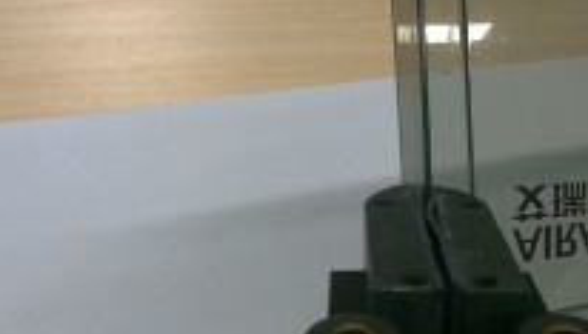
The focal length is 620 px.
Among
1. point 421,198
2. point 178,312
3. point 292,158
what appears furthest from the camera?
point 292,158

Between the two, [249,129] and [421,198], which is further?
[249,129]

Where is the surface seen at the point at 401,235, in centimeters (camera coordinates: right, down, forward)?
(1.6, 1.0, 9.1)

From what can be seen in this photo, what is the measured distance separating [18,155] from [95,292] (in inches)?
2.07

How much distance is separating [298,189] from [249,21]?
0.104m

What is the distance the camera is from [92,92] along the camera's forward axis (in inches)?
9.35

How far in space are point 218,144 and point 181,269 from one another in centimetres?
4.4

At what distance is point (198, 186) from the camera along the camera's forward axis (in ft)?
0.616

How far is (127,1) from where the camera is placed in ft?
0.879

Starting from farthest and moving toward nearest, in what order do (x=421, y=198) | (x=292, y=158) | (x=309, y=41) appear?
1. (x=309, y=41)
2. (x=292, y=158)
3. (x=421, y=198)

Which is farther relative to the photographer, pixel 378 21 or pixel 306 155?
pixel 378 21

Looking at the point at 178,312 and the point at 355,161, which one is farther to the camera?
the point at 355,161

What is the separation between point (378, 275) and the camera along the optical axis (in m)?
0.081

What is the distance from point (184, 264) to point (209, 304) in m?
0.014

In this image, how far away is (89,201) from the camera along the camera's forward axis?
0.602ft

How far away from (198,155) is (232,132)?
1.4cm

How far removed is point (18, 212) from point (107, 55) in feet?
0.289

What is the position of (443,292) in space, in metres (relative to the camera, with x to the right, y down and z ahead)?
(0.020, 0.016, 0.079)

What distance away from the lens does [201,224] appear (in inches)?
7.10

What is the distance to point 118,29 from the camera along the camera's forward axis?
25.8cm

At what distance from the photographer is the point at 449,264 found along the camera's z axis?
0.270ft

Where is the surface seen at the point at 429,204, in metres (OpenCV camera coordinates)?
(0.024, 0.006, 0.106)

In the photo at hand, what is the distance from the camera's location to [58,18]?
0.260m
